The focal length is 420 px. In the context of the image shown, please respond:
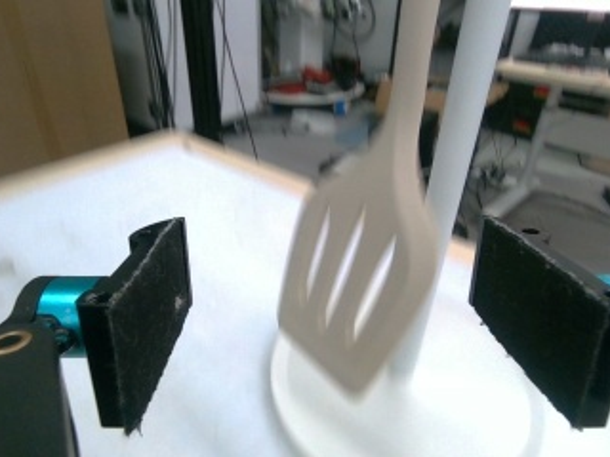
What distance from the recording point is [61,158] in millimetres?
1854

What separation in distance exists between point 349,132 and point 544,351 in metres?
2.767

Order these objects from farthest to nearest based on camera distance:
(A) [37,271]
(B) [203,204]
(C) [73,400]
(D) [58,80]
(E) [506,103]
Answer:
1. (E) [506,103]
2. (D) [58,80]
3. (B) [203,204]
4. (A) [37,271]
5. (C) [73,400]

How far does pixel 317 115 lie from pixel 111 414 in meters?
3.041

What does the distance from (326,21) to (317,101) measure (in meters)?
0.770

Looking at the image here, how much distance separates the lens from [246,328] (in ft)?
1.226

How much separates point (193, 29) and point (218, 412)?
4.686ft

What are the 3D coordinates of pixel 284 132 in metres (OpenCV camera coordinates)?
(-0.135, -0.639, 2.746)

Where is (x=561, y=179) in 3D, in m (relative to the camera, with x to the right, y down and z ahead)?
(1.299, -0.247, 2.147)

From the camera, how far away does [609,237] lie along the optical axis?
1.716 m

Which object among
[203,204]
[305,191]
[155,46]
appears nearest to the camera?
[203,204]

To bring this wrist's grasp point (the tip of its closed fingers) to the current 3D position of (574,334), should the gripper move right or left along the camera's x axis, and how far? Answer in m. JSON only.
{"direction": "right", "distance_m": 0.042}

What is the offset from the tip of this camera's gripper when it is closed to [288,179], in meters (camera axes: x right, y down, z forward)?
(-0.029, -0.081, 0.527)

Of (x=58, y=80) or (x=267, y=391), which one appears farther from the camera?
(x=58, y=80)

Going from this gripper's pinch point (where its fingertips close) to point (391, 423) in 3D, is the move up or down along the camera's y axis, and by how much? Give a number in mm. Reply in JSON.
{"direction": "down", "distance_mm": 129}

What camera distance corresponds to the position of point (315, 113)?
9.944ft

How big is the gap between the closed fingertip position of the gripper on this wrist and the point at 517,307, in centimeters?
4.8

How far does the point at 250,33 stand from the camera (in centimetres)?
255.7

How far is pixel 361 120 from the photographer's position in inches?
116.41

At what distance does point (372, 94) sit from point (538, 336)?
134.96 inches

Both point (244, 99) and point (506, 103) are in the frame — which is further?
point (244, 99)

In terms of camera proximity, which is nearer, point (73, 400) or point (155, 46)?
point (73, 400)

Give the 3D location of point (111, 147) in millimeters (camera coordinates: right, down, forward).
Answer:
(-960, -402, 2010)

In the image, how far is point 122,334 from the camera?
0.068 meters

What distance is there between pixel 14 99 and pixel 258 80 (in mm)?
1504

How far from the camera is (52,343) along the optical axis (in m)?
0.059

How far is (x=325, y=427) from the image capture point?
28.4 cm
